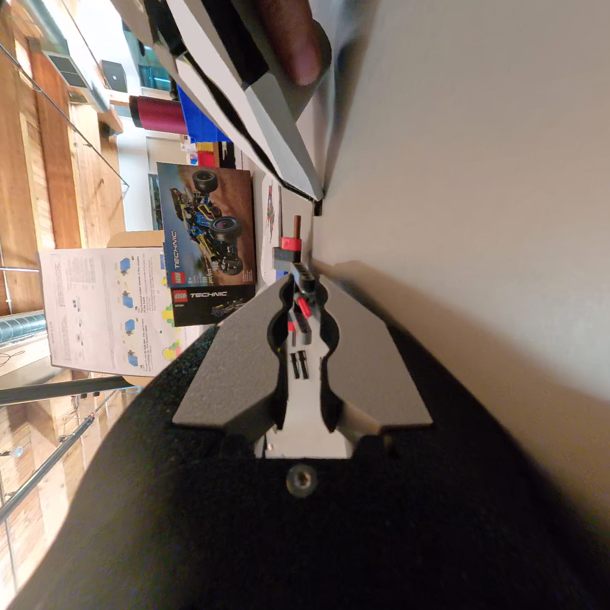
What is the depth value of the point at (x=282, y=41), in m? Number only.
0.116
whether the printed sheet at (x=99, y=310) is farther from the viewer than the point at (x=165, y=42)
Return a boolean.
True
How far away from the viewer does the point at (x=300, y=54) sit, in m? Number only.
0.120
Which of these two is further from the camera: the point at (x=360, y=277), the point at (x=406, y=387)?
point at (x=360, y=277)
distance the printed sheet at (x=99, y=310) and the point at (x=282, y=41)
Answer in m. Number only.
0.661
